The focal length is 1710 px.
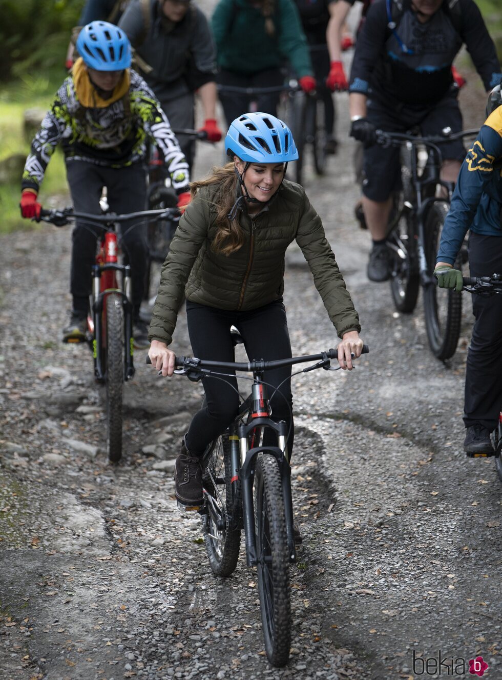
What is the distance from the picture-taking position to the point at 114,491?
414 inches

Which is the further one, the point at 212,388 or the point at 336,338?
the point at 336,338

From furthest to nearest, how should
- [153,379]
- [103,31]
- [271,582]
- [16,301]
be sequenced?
1. [16,301]
2. [153,379]
3. [103,31]
4. [271,582]

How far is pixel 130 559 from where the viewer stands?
8.96 m

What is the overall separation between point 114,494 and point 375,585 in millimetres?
2755

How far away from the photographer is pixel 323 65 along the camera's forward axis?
2267cm

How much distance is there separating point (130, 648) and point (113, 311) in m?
4.08

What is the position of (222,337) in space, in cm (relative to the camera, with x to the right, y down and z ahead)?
(-13, -1, 807)

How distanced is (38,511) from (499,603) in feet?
10.4

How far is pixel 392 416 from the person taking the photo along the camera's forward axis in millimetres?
11570

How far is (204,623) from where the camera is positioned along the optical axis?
25.5ft

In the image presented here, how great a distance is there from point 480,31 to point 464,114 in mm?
14078

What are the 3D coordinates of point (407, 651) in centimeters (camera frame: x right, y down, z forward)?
(65, 129, 706)

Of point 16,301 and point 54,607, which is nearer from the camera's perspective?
point 54,607

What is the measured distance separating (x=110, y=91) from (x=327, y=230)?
8.57m

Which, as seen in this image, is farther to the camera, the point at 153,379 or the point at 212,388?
the point at 153,379

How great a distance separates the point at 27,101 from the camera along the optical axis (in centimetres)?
3148

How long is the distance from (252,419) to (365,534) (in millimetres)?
1896

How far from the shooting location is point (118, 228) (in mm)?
13586

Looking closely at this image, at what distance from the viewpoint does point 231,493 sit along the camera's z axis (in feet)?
25.6

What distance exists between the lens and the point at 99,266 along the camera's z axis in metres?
11.6

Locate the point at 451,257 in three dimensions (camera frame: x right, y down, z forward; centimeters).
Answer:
(99, -41, 845)

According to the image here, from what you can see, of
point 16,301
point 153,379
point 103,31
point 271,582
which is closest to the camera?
point 271,582
